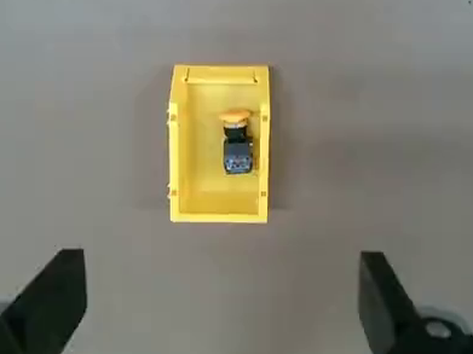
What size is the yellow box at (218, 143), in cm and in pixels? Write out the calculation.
True span ≈ 18.3 cm
Opposite edges: (217, 222), (220, 67)
Span in the image = √((220 − 217)² + (222 − 67)²) = 155 px
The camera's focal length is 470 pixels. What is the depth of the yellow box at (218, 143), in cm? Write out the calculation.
Depth = focal length × true span / span in the image = 470 × 18.3 / 155 = 55.5 cm
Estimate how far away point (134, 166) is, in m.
0.613
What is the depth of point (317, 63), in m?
0.592
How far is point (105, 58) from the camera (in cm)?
58.9
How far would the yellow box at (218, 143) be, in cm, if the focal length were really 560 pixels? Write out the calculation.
Depth = focal length × true span / span in the image = 560 × 18.3 / 155 = 66.1 cm
